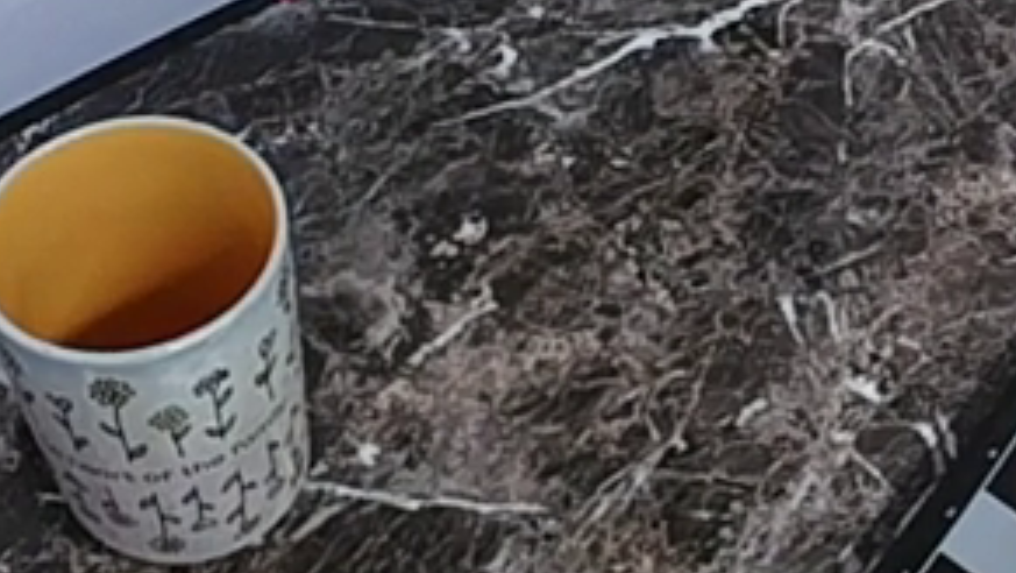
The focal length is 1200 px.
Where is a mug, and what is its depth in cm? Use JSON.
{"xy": [109, 277], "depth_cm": 36.3}
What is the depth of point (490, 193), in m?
0.489
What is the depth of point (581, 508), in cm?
39.0
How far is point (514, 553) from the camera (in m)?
0.377
